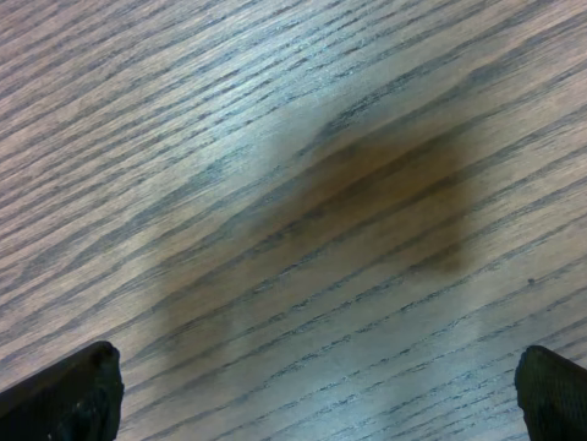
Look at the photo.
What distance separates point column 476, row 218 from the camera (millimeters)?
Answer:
About 115 mm
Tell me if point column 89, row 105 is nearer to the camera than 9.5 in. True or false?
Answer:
True
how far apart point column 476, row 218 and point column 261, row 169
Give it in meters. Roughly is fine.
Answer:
About 0.07 m
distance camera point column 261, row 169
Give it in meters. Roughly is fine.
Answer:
About 0.12 m
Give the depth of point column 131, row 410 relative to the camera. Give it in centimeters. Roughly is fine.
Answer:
About 14 cm
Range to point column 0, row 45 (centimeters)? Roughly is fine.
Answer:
About 12 cm
